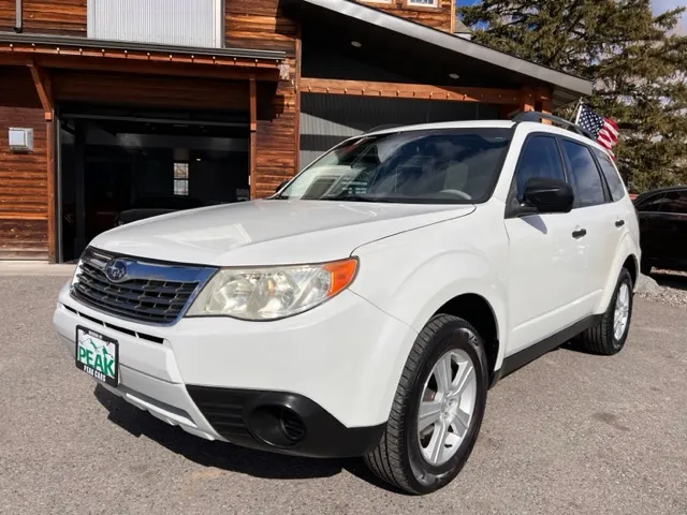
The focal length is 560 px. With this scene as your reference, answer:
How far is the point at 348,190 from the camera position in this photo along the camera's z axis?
337 centimetres

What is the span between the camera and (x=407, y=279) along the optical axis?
2.20 m

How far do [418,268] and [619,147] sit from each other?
81.5 ft

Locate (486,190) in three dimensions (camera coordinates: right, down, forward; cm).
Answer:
(75, -35, 293)

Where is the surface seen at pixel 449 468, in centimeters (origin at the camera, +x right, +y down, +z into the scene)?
(48, 95, 251)

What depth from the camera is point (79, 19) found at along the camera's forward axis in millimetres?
9445

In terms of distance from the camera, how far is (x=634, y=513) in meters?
2.39

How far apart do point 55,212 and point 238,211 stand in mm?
7593

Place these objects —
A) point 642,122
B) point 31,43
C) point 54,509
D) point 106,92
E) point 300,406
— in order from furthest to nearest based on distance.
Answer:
point 642,122 → point 106,92 → point 31,43 → point 54,509 → point 300,406

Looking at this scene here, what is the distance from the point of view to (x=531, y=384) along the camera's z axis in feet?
12.9

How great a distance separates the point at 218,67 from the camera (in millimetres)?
8547

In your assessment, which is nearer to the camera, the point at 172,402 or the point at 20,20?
the point at 172,402

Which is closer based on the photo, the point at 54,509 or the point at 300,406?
the point at 300,406

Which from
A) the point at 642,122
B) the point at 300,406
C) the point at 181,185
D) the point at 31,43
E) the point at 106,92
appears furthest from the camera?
the point at 642,122

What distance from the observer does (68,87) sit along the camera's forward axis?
9.41 metres

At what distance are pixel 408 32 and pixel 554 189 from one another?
693cm

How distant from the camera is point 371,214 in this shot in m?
2.64

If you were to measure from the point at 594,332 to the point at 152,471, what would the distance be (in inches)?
138

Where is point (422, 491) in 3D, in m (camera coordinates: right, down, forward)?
(0.34, 1.01, 2.39)

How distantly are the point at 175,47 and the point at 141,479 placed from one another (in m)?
7.13

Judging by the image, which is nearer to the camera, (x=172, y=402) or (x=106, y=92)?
(x=172, y=402)

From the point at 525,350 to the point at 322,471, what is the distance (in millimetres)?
1322

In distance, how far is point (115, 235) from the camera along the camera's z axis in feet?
8.61
